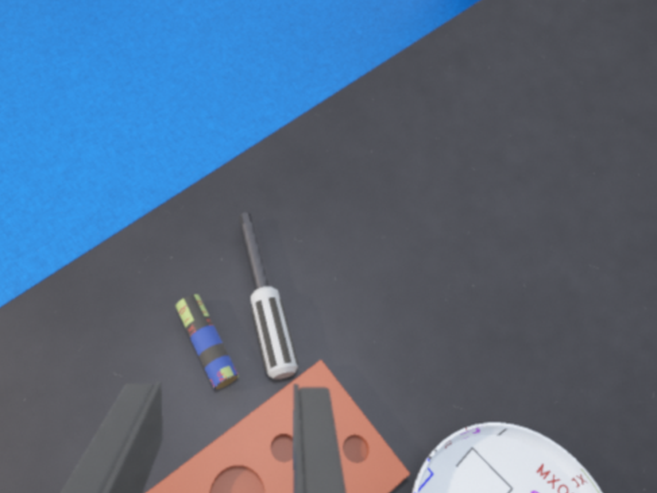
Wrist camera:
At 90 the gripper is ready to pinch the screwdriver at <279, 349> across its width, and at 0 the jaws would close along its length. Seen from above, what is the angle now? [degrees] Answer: Approx. 75 degrees
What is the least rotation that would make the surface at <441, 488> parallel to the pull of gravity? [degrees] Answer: Approx. 90 degrees
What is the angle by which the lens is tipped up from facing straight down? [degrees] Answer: Approx. 28 degrees
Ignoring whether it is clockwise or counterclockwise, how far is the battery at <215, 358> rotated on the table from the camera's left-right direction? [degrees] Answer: Approx. 59 degrees
